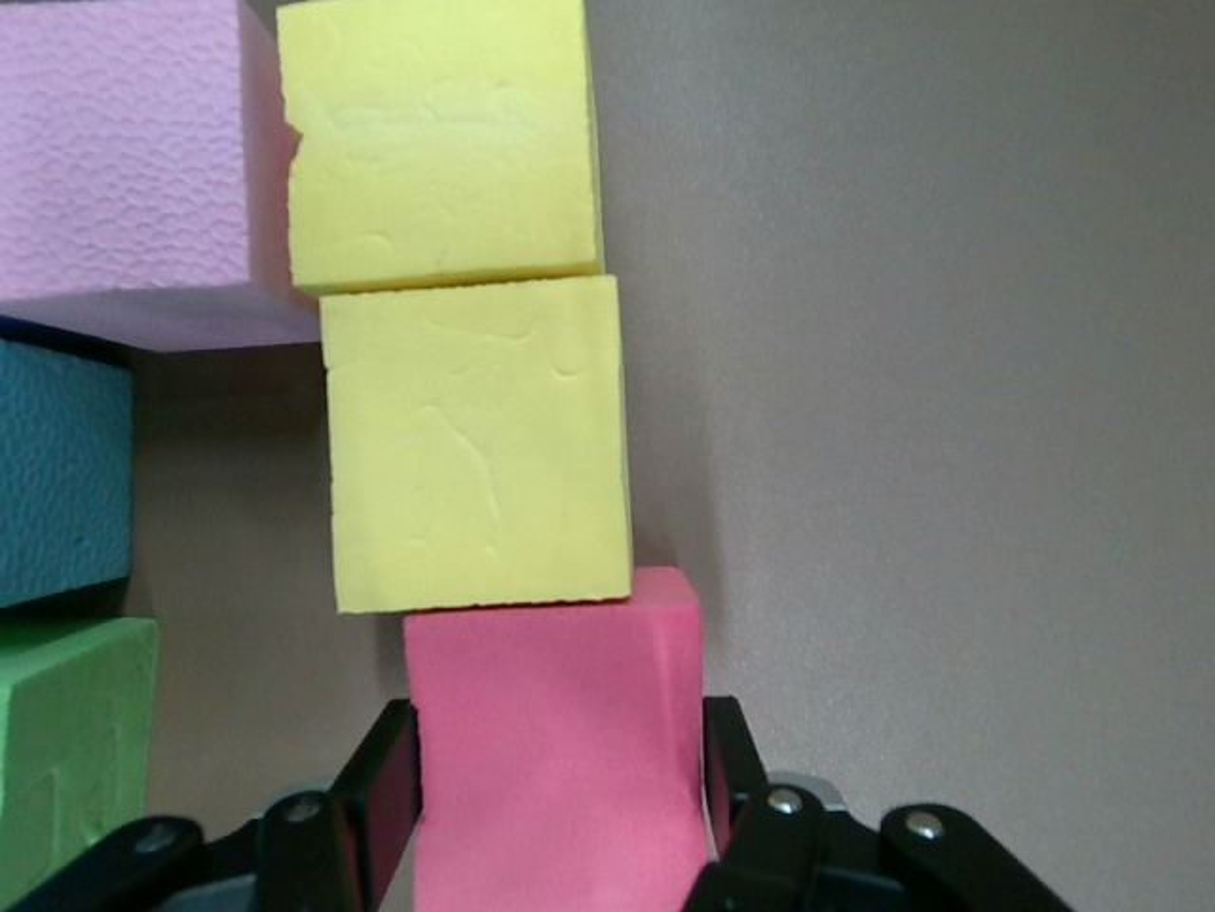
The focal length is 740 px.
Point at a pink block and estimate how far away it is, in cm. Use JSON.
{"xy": [559, 713], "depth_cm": 14.7}
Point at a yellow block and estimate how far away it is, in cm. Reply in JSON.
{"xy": [445, 170], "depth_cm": 14.7}
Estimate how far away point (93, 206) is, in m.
0.14
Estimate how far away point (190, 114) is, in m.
0.14
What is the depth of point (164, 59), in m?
0.14
